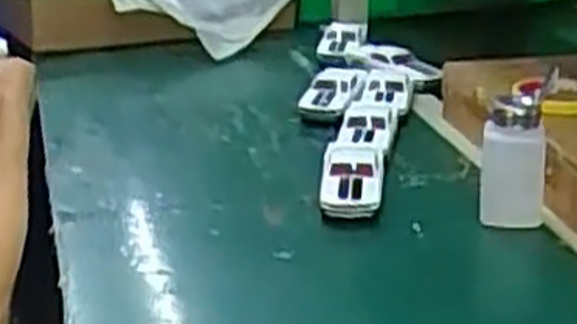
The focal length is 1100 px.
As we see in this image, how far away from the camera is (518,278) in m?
0.86

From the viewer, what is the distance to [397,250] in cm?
95.7

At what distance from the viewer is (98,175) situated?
112.6cm

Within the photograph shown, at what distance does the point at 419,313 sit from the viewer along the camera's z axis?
82.0 cm

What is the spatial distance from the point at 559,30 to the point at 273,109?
69.2 cm

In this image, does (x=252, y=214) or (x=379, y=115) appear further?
(x=379, y=115)

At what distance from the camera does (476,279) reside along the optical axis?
0.87 meters

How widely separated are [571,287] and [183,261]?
34.2 cm

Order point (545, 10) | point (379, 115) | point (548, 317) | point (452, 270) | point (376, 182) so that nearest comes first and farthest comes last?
1. point (548, 317)
2. point (452, 270)
3. point (376, 182)
4. point (379, 115)
5. point (545, 10)

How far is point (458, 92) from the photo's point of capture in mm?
1206

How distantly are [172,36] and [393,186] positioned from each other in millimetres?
681

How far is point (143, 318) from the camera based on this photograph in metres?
0.82

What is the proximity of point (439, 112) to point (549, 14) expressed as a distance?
2.055 ft

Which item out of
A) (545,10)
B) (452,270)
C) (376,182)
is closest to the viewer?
(452,270)

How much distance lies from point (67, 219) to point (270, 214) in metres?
0.19

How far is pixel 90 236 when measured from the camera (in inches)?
39.11

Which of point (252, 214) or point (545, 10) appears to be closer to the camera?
point (252, 214)

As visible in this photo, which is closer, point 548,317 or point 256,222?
point 548,317

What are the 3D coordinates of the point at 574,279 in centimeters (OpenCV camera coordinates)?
(22.6, 9.3, 85.8)

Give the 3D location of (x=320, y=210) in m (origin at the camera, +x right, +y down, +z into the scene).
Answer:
(0.029, 0.044, 1.001)

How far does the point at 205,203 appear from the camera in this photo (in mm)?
1036

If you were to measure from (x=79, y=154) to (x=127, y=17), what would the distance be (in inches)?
22.00

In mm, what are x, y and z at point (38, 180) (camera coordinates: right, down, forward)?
(-237, 18, 1059)
